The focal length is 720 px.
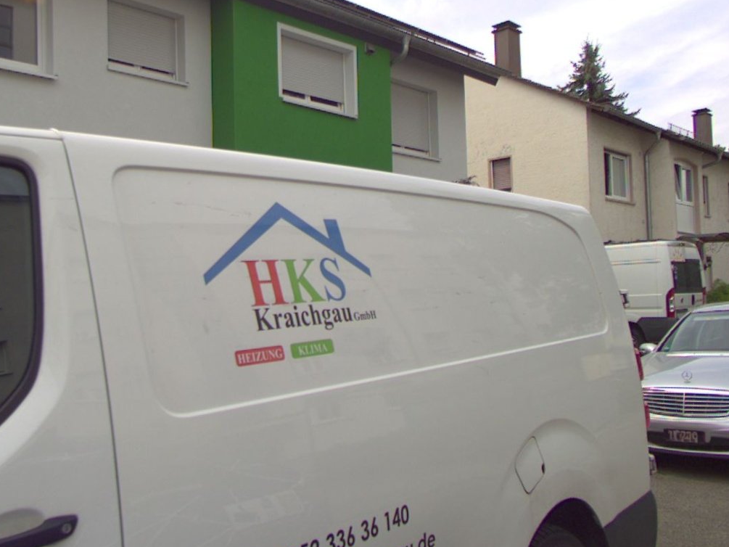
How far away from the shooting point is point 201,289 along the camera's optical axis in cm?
190

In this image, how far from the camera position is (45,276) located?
52.5 inches

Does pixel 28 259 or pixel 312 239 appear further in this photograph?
pixel 312 239

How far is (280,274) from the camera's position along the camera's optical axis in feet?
5.60

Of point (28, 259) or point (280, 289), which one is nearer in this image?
point (28, 259)

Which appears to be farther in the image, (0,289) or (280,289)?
(280,289)

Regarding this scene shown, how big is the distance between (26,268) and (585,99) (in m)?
21.0

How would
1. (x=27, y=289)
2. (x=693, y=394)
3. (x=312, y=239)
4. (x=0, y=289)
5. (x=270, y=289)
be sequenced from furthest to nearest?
(x=693, y=394) → (x=270, y=289) → (x=312, y=239) → (x=27, y=289) → (x=0, y=289)

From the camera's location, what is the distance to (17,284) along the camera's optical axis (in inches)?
51.7

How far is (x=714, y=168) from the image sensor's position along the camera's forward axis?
28.0 meters

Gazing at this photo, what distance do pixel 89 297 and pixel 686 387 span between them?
615cm

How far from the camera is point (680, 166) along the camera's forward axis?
921 inches

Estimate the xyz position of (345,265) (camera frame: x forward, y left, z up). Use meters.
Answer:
(2.08, 0.06, 0.02)

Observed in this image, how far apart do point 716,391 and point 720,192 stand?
947 inches

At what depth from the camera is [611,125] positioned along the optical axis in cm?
2156

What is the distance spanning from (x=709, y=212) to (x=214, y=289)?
2582 centimetres

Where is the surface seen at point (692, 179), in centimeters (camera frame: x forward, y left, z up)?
(2518, -1022, 288)

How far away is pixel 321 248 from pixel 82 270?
1.87 feet

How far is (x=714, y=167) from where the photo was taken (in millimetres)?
27929

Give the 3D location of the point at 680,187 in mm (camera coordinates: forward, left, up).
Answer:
(23310, -9133, 2448)

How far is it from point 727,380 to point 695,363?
482 millimetres

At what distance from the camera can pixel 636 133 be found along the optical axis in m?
23.0

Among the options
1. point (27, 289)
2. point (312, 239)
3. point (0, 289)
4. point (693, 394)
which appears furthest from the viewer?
point (693, 394)
